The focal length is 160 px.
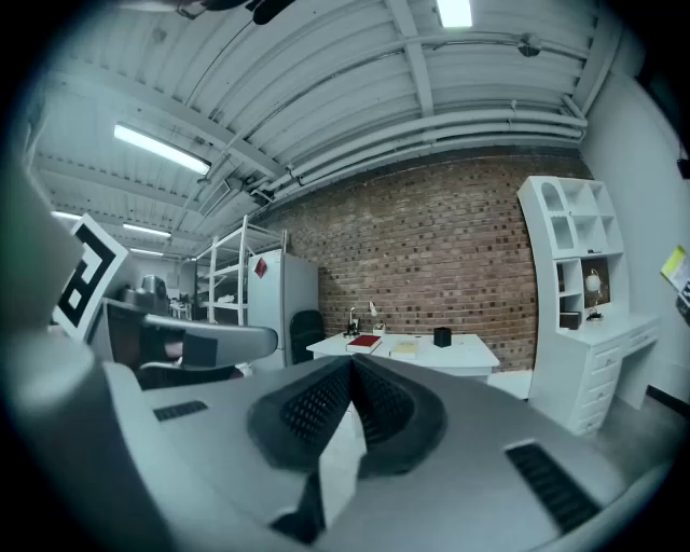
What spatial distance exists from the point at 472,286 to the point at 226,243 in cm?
285.0

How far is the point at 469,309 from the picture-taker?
1.147 m

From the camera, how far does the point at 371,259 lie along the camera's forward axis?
157.7 centimetres

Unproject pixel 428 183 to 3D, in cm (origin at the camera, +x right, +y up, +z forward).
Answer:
(75.5, 88.6, 137.8)

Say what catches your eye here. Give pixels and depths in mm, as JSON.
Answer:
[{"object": "red book", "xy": [366, 342], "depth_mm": 1056}]

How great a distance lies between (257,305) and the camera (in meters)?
1.387

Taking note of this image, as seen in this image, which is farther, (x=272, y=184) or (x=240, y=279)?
(x=272, y=184)

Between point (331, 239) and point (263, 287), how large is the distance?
887mm

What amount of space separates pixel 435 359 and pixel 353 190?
1795 mm

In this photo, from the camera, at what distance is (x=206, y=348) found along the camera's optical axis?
0.219ft

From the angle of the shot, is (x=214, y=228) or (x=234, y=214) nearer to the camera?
(x=234, y=214)

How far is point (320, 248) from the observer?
187.5 centimetres

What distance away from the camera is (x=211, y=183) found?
6.489 ft

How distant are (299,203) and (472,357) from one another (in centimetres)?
247.9

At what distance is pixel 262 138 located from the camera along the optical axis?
1445 millimetres

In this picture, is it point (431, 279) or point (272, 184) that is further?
point (272, 184)

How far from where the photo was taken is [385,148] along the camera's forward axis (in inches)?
52.10

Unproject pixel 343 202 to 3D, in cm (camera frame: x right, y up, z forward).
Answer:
(-8.6, 84.5, 179.8)
